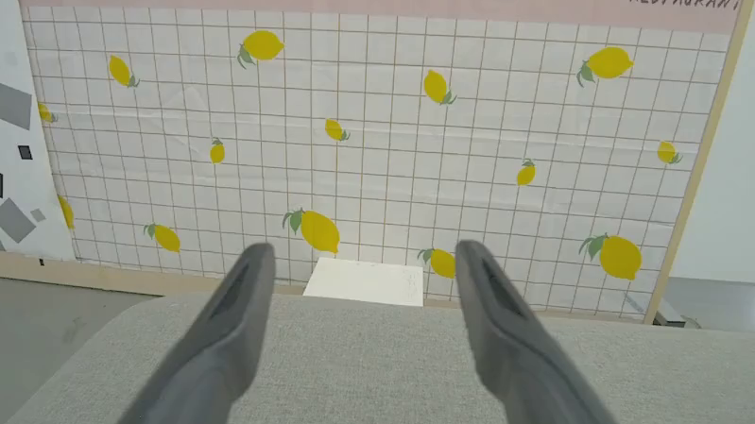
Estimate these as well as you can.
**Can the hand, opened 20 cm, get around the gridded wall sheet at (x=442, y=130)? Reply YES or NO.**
NO

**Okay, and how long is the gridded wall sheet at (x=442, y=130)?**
That's around 126.1 cm.

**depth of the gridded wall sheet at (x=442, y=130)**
Its depth is about 84.5 cm.

